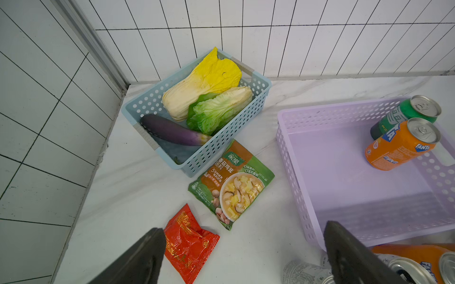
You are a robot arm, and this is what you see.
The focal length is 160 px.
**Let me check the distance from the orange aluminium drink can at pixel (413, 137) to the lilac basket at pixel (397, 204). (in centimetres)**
About 14.7 centimetres

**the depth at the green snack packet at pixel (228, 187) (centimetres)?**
About 34.0 centimetres

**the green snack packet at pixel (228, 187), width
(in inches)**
About 5.7 inches

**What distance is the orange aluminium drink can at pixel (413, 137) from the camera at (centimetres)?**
About 28.1 centimetres

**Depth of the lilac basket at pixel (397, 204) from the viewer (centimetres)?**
About 33.9 centimetres

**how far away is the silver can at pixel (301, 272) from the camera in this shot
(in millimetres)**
About 222 millimetres

